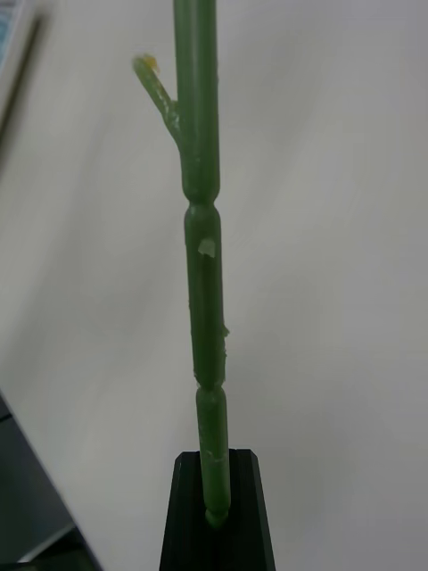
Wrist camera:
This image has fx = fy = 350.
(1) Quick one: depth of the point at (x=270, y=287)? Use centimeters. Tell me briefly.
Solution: The z-distance from the camera to the point at (x=270, y=287) is 26.6 cm.
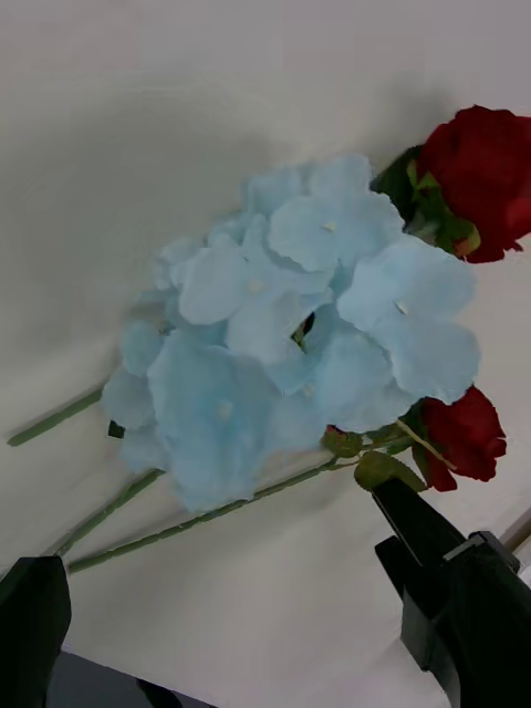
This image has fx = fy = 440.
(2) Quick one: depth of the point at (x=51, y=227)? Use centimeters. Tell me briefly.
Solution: The z-distance from the camera to the point at (x=51, y=227) is 20.6 cm.
